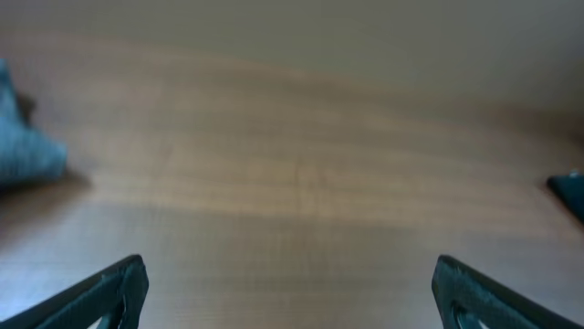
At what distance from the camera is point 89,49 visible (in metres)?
0.51

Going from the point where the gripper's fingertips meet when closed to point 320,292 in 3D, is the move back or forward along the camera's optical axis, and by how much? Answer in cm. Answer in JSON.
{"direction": "forward", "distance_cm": 18.0}

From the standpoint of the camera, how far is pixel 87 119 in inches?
14.98

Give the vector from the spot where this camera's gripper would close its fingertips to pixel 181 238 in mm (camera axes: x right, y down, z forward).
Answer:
(-107, 38, 191)

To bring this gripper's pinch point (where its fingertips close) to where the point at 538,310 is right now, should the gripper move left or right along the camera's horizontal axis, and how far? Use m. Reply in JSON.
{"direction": "right", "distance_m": 0.052}

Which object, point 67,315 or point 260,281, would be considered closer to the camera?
point 67,315

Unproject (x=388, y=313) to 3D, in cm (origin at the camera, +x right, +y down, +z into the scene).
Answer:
(8.9, 13.7, 27.4)

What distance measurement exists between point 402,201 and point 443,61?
39.0cm

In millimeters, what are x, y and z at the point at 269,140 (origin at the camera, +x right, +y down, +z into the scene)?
(-33, -36, 424)

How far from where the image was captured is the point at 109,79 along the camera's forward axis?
0.46 meters

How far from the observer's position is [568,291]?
33.4cm

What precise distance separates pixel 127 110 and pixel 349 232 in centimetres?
34.0

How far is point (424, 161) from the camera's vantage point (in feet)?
1.51

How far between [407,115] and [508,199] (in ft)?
0.71

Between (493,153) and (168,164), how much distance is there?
1.749 ft

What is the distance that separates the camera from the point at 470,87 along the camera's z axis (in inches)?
26.19

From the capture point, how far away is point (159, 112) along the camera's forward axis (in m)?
0.42

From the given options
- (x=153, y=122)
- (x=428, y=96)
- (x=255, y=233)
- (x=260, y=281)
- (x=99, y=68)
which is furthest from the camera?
(x=428, y=96)

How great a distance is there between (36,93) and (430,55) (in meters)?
0.68

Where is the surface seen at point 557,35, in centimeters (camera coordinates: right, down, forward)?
(53.3, -26.1, 59.0)

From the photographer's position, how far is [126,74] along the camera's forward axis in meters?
0.47

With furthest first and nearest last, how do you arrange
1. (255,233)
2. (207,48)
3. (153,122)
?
1. (207,48)
2. (153,122)
3. (255,233)

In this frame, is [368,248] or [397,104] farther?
[397,104]

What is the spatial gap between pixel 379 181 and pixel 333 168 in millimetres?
65

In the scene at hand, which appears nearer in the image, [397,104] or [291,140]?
[291,140]

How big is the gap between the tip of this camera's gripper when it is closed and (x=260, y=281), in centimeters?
19.3

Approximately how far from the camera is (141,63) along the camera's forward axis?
0.51 metres
